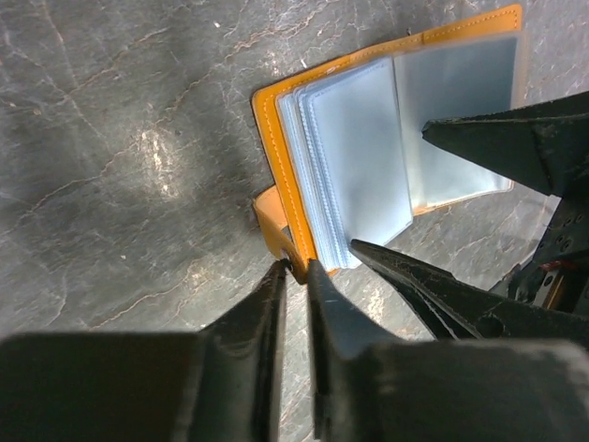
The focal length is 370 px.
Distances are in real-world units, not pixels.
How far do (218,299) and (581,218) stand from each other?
0.541ft

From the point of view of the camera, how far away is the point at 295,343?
0.206 meters

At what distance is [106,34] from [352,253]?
0.442ft

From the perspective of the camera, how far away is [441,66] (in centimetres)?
18.1

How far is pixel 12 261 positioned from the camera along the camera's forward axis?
4.53 inches

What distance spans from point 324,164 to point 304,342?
0.105m

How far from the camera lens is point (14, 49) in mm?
103

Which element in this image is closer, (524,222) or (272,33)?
(272,33)

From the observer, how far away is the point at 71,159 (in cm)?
11.8

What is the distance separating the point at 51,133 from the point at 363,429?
4.77 inches

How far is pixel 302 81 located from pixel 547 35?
0.268m

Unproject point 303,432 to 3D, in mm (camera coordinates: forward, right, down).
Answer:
(230, 6, 134)

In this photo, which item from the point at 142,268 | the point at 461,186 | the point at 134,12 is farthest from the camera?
the point at 461,186

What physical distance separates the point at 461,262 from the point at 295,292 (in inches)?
7.08

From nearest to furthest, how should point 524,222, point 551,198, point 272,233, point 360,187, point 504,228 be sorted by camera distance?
point 272,233
point 360,187
point 504,228
point 524,222
point 551,198

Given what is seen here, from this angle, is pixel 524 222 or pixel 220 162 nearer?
pixel 220 162

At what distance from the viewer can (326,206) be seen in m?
0.183

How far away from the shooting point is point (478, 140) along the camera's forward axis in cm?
17.9

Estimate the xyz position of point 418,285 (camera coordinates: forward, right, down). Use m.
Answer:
(0.146, 0.050, 0.026)

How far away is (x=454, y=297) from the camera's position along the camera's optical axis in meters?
0.133

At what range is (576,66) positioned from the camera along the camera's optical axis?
1.175ft

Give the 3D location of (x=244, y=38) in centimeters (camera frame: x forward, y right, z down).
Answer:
(14.3, -1.9, -7.1)

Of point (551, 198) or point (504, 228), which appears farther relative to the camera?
point (551, 198)
